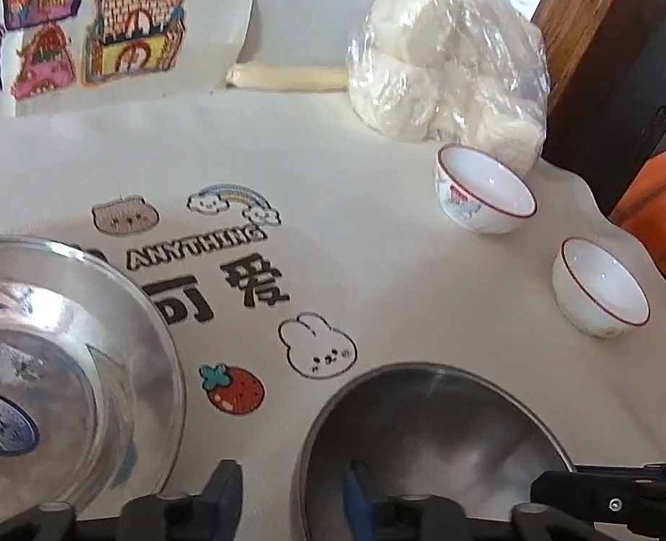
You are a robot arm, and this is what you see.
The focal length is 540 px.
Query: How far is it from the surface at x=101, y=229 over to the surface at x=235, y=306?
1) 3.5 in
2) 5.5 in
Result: 1)
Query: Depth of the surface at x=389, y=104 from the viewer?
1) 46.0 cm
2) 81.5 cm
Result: 1)
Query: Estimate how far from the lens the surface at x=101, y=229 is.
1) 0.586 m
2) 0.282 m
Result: 2)
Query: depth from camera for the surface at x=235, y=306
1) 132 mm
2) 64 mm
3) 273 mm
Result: 3)
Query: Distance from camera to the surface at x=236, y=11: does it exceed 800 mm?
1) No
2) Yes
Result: 1)
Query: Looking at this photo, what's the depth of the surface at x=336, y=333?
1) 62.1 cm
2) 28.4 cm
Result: 2)
